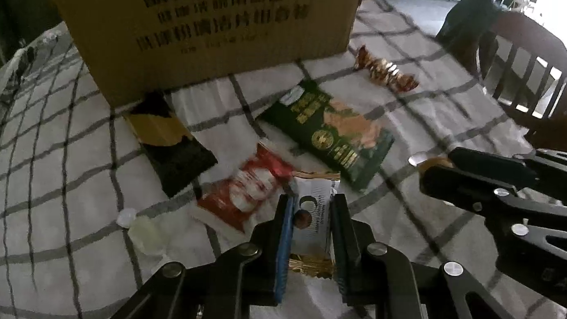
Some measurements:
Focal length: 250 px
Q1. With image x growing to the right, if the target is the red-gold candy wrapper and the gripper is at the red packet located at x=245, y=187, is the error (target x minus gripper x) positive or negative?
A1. positive

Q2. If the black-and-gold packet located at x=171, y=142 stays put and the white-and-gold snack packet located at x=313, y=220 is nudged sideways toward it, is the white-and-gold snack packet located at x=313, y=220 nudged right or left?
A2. left

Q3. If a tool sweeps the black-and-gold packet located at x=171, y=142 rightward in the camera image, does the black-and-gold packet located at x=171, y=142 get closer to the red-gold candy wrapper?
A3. yes

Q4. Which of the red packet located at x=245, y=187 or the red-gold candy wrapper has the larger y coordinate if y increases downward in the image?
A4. the red packet

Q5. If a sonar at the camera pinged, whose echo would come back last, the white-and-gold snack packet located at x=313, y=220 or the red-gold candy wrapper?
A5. the red-gold candy wrapper

